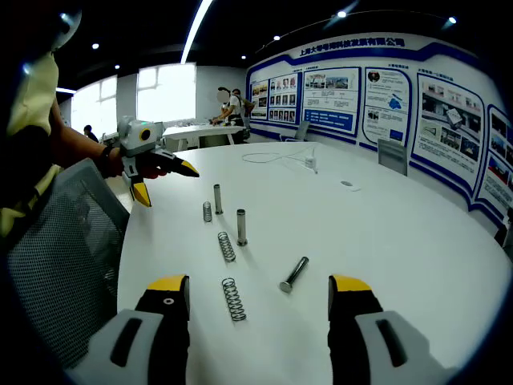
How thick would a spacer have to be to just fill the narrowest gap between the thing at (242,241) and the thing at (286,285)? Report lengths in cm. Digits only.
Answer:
8.1
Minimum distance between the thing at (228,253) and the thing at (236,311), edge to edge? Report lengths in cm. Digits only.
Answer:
3.0
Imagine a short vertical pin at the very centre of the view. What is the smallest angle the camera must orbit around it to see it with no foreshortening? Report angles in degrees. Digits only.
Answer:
26
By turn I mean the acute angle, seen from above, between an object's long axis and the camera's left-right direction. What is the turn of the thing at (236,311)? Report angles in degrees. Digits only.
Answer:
71
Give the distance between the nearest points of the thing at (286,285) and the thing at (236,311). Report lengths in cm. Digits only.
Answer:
4.7
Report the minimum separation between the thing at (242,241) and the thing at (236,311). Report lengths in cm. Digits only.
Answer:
6.2
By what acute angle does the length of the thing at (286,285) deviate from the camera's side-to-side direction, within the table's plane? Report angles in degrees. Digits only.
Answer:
49
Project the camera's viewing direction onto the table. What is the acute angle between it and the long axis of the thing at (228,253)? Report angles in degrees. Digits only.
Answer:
23
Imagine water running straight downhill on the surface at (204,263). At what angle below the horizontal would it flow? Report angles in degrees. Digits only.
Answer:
0
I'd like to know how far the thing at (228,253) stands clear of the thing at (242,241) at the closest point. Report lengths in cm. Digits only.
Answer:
1.1
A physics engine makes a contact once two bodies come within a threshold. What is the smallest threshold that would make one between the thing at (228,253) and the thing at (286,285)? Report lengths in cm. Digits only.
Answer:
7.3
